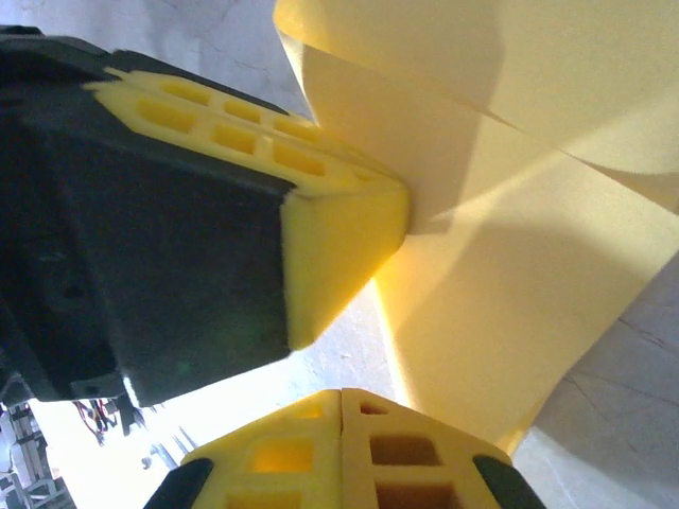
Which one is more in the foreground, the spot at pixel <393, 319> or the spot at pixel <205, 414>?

the spot at pixel <393, 319>

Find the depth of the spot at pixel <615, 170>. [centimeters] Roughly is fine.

~7 cm

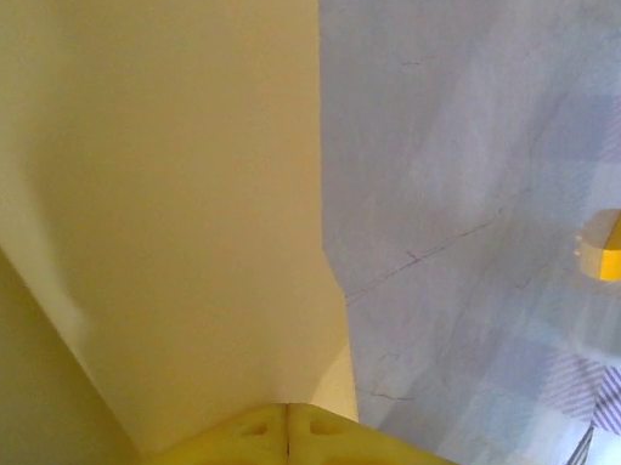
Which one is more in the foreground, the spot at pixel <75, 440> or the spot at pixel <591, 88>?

the spot at pixel <75, 440>

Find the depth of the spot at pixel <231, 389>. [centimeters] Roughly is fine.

~8 cm

